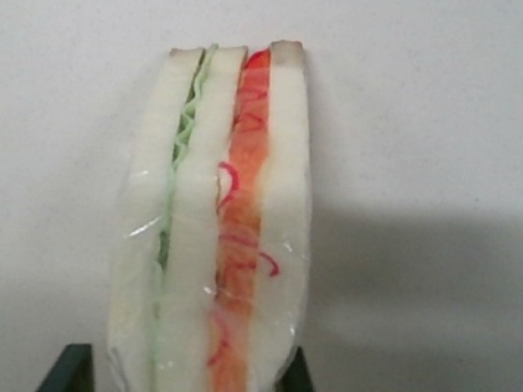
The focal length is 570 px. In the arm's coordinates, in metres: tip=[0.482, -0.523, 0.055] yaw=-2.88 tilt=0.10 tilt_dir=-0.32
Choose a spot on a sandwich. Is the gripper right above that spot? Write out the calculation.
Sandwich: pixel (212, 269)
Going straight down, the gripper lands at: (186, 370)
Gap right in the image ~ 0.011 m
Gap up in the image ~ 0.035 m
Image right, in the arm's axes = (cos(yaw), sin(yaw)) = (cos(-2.88), sin(-2.88)) = (-0.966, -0.259)
Image up, in the arm's axes = (-sin(yaw), cos(yaw)) = (0.259, -0.966)
Move = gap right * image right + gap up * image up = 0.011 * (-0.966, -0.259) + 0.035 * (0.259, -0.966) = (-0.002, -0.037) m
Goal = tip + move = (0.482, -0.523) + (-0.002, -0.037) = (0.480, -0.560) m
Length of the move = sqrt((-0.002)**2 + (-0.037)**2) = 0.037 m
Lined up (within 0.02 m)? 0.037 >= 0.02, so no
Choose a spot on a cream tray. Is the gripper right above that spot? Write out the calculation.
Cream tray: pixel (489, 3)
Going straight down, the gripper lands at: (186, 370)
Gap right in the image ~ 0.099 m
Gap up in the image ~ 0.109 m
Image right, in the arm's axes = (cos(yaw), sin(yaw)) = (cos(-2.88), sin(-2.88)) = (-0.966, -0.259)
Image up, in the arm's axes = (-sin(yaw), cos(yaw)) = (0.259, -0.966)
Move = gap right * image right + gap up * image up = 0.099 * (-0.966, -0.259) + 0.109 * (0.259, -0.966) = (-0.067, -0.131) m
Goal = tip + move = (0.482, -0.523) + (-0.067, -0.131) = (0.415, -0.654) m
Length of the move = sqrt((-0.067)**2 + (-0.131)**2) = 0.147 m
Lined up (within 0.02 m)? 0.147 >= 0.02, so no
